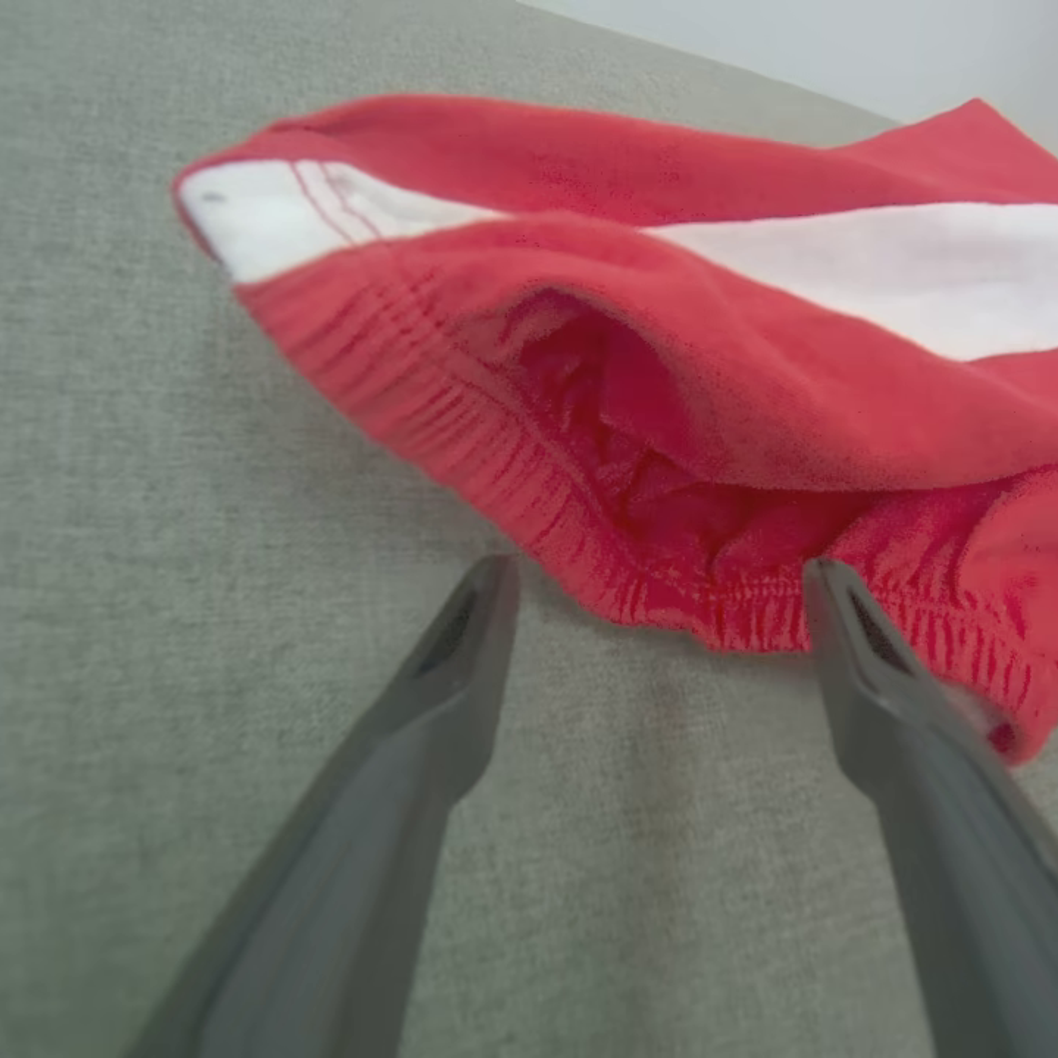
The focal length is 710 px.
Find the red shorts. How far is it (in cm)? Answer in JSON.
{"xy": [810, 412], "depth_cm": 11.2}
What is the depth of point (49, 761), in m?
0.10
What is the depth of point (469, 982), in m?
0.10
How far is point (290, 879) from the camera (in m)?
0.06
